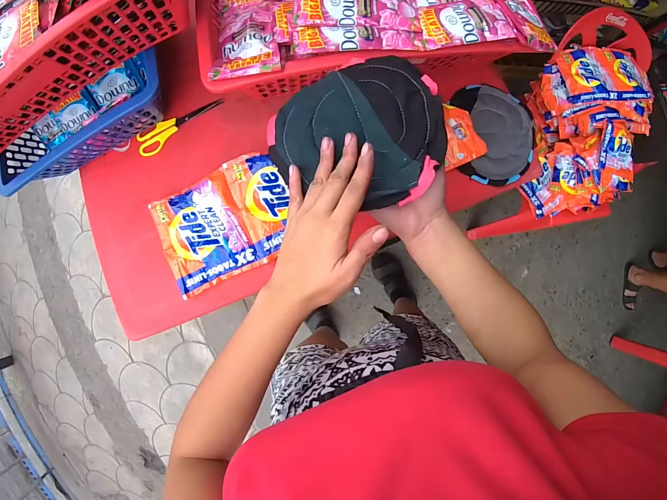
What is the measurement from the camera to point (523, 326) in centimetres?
28.7

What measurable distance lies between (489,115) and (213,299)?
0.513 m

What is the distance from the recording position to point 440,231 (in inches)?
11.89

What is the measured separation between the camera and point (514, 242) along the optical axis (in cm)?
122.3

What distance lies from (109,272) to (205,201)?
203 millimetres

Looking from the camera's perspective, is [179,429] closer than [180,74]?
Yes

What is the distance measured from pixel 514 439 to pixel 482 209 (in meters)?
1.231

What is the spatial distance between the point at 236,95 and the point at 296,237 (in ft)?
1.104

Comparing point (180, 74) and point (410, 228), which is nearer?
point (410, 228)

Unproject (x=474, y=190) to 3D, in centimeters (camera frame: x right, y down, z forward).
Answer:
(22.0, -9.5, 50.6)

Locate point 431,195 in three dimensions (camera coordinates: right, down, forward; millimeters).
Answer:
(86, -48, 292)

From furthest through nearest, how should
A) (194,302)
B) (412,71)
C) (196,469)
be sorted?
(194,302) → (412,71) → (196,469)

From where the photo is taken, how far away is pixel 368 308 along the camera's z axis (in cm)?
122.1

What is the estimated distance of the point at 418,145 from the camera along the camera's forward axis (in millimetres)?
281

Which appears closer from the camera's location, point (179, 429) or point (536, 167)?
point (179, 429)

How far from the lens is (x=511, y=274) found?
1.231 metres

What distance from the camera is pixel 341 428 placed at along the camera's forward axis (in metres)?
0.183

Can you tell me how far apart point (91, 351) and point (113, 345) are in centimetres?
14.7

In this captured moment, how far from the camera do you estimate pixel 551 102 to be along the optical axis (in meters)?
0.637

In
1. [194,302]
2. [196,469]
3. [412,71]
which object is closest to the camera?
[196,469]

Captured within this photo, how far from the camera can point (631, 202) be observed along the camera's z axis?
1260 mm

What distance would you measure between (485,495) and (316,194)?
0.252 m

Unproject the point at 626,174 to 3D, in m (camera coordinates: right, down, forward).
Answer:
(0.705, -0.186, 0.596)
